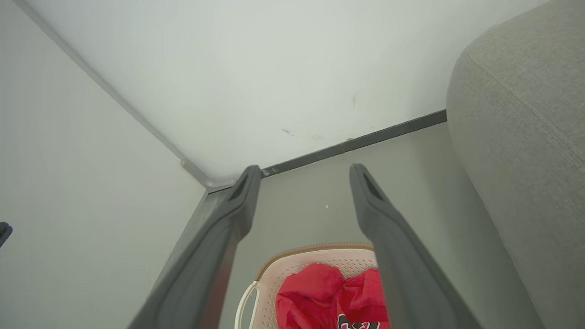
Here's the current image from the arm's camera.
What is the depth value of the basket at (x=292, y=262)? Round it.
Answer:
49 centimetres
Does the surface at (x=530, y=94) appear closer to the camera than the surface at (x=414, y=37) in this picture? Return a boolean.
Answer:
true
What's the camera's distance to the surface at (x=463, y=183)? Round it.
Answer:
55 centimetres
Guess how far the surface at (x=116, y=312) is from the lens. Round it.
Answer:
62 centimetres
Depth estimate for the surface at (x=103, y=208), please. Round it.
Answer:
67 centimetres
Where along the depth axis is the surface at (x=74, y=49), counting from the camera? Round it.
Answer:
70 centimetres
